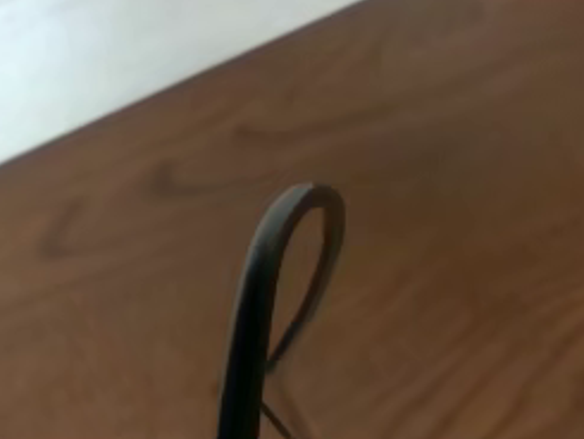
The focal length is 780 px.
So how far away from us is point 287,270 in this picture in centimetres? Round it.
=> 53
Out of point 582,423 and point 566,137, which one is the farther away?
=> point 566,137
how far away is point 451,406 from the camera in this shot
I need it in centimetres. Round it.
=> 48
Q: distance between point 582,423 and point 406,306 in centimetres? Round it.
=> 12
